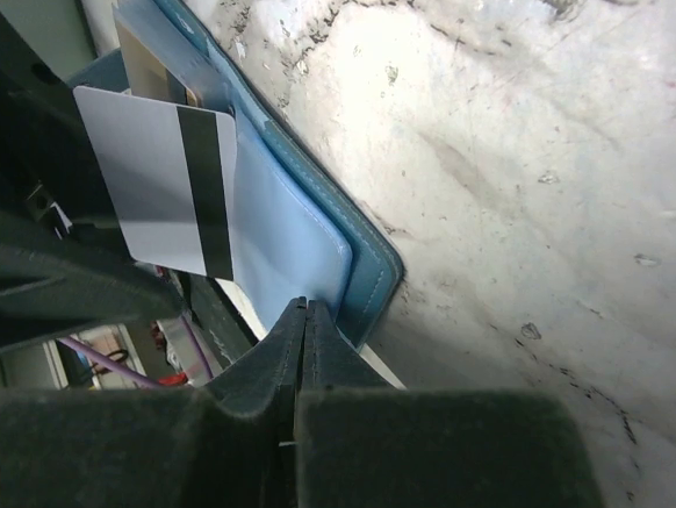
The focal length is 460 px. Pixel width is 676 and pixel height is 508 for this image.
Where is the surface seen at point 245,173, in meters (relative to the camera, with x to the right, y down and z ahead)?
(-0.030, -0.026, 0.148)

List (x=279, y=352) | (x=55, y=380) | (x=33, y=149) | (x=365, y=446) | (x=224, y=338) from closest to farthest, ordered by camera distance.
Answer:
(x=365, y=446) < (x=279, y=352) < (x=33, y=149) < (x=224, y=338) < (x=55, y=380)

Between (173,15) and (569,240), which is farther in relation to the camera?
(173,15)

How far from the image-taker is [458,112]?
0.077 metres

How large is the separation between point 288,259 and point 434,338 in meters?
0.057

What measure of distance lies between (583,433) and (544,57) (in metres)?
0.065

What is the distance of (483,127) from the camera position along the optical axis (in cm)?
7.4

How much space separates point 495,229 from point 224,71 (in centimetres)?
10.3

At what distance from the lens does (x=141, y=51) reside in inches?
6.15

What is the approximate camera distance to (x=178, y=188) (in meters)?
0.165

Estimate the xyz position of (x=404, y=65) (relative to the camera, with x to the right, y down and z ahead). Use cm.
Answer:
(1.2, -3.4, 8.2)

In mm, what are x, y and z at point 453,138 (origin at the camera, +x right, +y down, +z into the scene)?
(20, -20, 80)

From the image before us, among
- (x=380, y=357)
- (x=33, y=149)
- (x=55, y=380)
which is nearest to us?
(x=380, y=357)

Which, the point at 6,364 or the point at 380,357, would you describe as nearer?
the point at 380,357

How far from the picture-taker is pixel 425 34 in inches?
2.98

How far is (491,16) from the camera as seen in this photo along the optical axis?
0.065m

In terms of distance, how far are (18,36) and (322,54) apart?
0.413 ft

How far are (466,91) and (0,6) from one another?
0.334 metres

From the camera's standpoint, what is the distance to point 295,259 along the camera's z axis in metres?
0.143

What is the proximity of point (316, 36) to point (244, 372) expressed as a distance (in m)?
0.074

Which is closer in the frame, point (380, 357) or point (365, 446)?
point (365, 446)

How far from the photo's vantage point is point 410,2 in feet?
0.248

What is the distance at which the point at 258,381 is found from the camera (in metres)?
0.082
